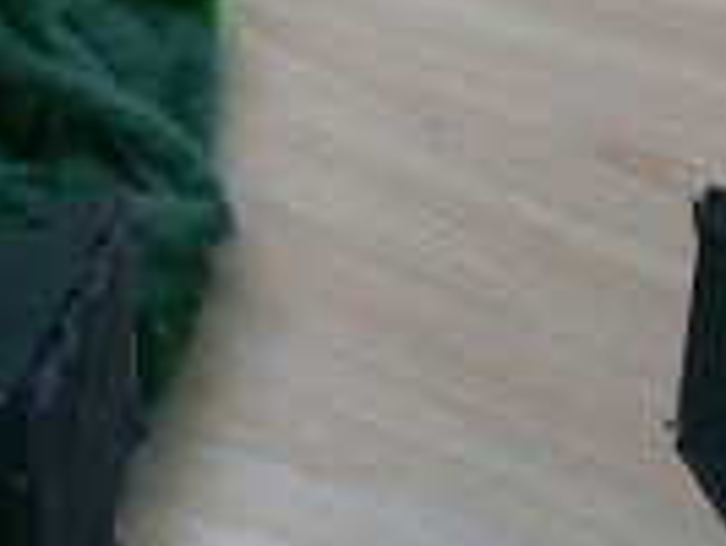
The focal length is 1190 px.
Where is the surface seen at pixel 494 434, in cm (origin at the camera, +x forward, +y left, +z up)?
(21.1, -2.3, -2.8)

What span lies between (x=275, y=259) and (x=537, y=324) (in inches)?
2.06

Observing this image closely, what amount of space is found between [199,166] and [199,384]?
0.04 meters

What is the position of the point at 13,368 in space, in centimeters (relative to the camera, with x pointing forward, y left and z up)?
(7.3, 2.2, -0.6)

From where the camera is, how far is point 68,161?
232 millimetres

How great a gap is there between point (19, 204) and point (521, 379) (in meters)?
0.10

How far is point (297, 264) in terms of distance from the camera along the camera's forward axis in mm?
234

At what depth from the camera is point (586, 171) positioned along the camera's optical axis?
245mm

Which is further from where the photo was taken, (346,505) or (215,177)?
(215,177)

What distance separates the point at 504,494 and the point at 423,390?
24mm

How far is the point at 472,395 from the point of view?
21.6 centimetres

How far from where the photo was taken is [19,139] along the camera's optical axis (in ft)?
0.78

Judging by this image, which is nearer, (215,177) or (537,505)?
(537,505)

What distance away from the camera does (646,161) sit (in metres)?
0.25

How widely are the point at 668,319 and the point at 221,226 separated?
0.278ft

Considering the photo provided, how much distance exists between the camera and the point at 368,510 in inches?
8.04

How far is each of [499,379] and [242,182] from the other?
6.9 centimetres

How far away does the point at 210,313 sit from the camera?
22.8cm

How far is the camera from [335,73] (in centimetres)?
26.5

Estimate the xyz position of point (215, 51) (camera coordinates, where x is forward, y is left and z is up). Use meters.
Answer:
(0.252, 0.032, 0.048)
